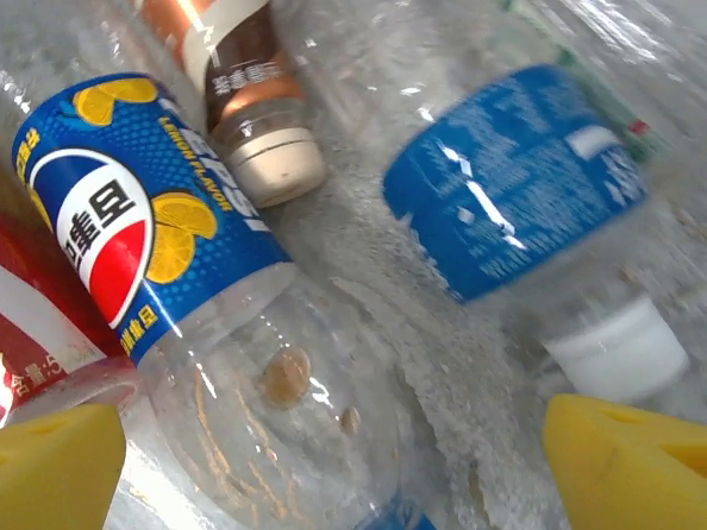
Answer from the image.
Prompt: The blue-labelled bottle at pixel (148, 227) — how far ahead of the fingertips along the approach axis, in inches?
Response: 1.7

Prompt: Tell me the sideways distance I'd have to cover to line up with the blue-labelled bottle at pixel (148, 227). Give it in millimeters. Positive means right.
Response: -48

